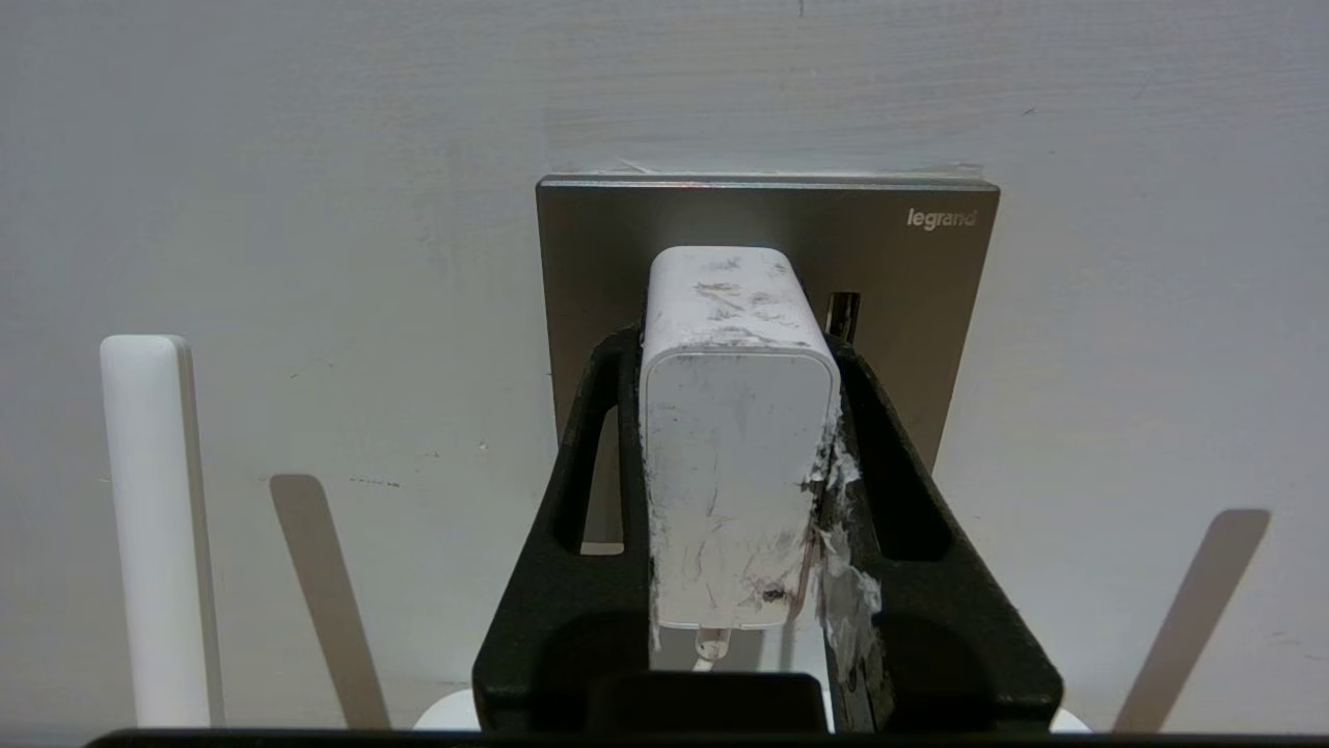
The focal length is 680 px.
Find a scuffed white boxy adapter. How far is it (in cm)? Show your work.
Location: (732, 437)
Edge pixels: (643, 456), (821, 456)
Size in the image = 821 - 643 = 178 px
Physical size ~ 2.7 cm
Distance from the camera = focal length * physical size / size in the image = 680 * 2.7 / 178 = 10.3 cm
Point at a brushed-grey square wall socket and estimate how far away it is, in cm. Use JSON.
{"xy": [914, 301], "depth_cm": 14.3}
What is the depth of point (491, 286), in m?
0.151
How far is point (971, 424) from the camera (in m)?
0.166
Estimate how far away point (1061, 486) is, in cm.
17.4
